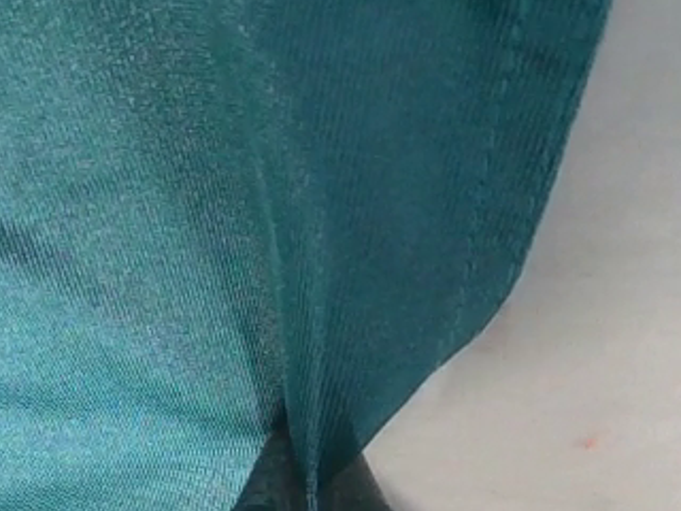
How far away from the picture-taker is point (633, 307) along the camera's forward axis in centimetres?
12.7

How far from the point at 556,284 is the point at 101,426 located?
0.07 metres

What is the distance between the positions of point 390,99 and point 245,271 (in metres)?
0.03

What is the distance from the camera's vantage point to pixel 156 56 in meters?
0.10

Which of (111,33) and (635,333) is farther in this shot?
(635,333)

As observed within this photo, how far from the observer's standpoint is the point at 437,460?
153 mm

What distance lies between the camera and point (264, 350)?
130 millimetres

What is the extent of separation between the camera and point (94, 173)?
0.11m

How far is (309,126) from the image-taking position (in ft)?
0.34

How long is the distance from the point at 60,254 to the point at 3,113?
2.1cm

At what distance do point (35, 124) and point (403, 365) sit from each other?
0.199 feet

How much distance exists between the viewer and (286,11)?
0.10 meters

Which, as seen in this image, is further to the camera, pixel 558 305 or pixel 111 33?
pixel 558 305

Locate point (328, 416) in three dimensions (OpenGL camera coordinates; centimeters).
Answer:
(-0.2, -2.4, -13.6)

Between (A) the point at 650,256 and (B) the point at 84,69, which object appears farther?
(A) the point at 650,256

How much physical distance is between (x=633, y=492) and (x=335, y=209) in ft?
0.28

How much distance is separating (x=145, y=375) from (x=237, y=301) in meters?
0.02

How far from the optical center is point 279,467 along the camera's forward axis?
0.397ft

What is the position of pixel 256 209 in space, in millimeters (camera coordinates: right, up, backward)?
(-10, 5, -113)

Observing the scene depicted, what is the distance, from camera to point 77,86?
101 millimetres

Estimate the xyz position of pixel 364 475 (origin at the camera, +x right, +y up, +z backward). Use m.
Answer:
(0.003, -0.029, -0.120)
